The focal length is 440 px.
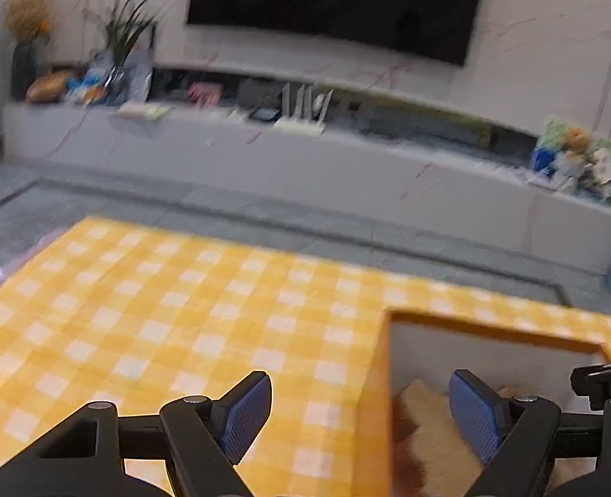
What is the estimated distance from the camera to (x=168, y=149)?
5.906 ft

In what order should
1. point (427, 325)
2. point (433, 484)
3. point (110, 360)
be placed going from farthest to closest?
point (110, 360) → point (427, 325) → point (433, 484)

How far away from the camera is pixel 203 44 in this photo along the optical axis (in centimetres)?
181.8

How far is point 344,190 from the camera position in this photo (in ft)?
5.707

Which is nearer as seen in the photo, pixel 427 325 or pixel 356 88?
pixel 427 325

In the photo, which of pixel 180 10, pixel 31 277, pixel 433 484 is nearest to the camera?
pixel 433 484

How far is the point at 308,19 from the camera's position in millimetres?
1605

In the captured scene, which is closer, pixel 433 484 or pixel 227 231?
pixel 433 484

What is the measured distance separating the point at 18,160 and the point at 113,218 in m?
1.031

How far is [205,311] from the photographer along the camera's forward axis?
1.618ft

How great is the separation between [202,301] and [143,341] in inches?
3.73

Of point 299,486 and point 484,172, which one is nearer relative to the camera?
point 299,486

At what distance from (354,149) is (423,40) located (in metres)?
0.531

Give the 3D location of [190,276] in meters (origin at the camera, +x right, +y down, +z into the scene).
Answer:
(-0.148, 0.035, 0.550)

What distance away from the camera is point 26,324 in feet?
1.398

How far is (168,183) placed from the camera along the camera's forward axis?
72.79 inches

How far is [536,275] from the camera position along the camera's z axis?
1562 millimetres

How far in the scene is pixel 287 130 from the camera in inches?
66.33

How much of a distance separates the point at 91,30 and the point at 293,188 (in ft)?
4.560

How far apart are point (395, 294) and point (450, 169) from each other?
1.191m

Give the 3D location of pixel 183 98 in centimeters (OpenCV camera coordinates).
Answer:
(-58.9, -71.1, 194.9)

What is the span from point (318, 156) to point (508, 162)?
852 mm

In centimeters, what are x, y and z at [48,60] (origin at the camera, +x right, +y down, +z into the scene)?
(-144.5, -104.1, 196.1)
